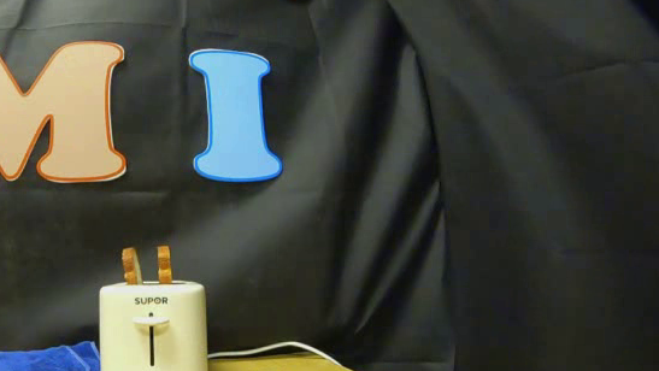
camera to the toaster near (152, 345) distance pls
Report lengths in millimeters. 392 millimeters
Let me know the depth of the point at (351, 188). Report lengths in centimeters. 89.6 centimeters
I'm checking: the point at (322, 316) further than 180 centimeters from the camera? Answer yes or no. No
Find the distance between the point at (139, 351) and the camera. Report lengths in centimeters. 38.6 centimeters
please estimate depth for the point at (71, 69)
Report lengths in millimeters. 645 millimeters
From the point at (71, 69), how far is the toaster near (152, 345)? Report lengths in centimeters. 64.7 centimeters
